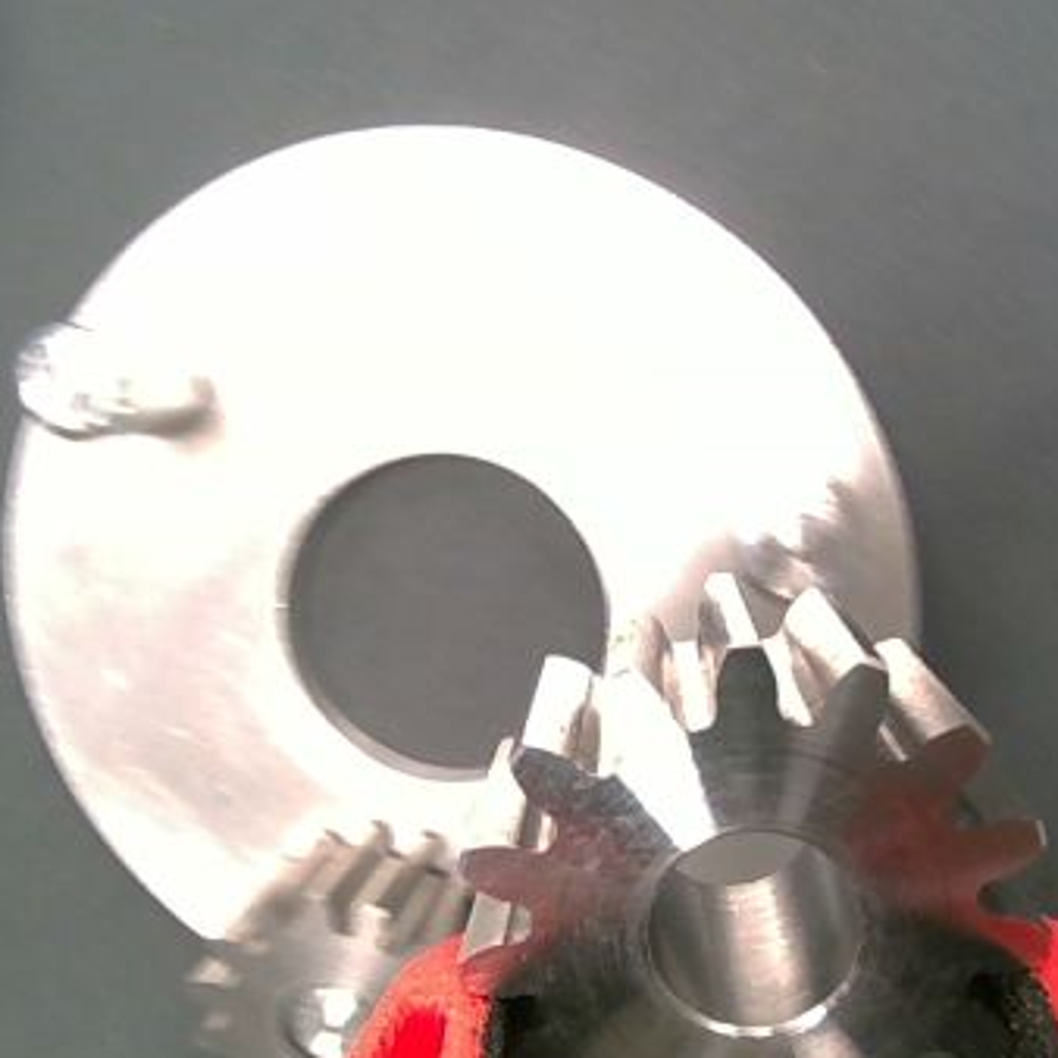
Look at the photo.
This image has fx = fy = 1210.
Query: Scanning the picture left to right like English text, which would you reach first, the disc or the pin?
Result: the pin
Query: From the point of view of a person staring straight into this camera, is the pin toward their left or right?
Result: right
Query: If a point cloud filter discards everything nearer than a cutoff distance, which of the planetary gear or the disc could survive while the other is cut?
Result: the disc
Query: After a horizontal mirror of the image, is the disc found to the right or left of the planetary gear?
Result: right
